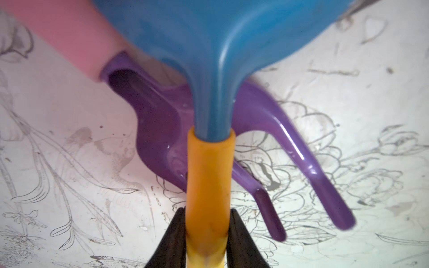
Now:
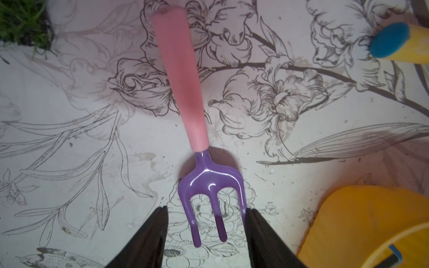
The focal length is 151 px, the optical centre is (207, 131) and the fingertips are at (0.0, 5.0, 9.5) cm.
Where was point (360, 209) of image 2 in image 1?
out of view
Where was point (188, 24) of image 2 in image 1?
out of view
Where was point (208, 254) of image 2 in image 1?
[274, 244]
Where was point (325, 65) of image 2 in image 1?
out of view
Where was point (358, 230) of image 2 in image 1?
out of view
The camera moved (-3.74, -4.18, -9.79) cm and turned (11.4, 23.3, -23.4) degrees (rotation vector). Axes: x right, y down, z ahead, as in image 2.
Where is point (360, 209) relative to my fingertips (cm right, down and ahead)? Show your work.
Same point in image 1: out of view, so can't triangulate
Estimated depth ~ 15.4 cm
Right of the camera ~ 15.7 cm
Down from the camera ~ 7.4 cm
From the fingertips = (right, down, depth) - fingertips = (15.7, 7.4, 15.4) - (0.0, 5.0, 9.5) = (15.7, 2.4, 5.9) cm
Between the fingers? no
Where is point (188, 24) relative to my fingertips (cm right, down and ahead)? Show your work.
Same point in image 1: out of view, so can't triangulate
Estimated depth ~ 10.8 cm
Right of the camera ~ -1.4 cm
Down from the camera ~ -7.2 cm
From the fingertips = (right, down, depth) - fingertips = (-1.4, -7.2, 10.8) - (0.0, 5.0, 9.5) = (-1.4, -12.2, 1.3) cm
Between the fingers? no
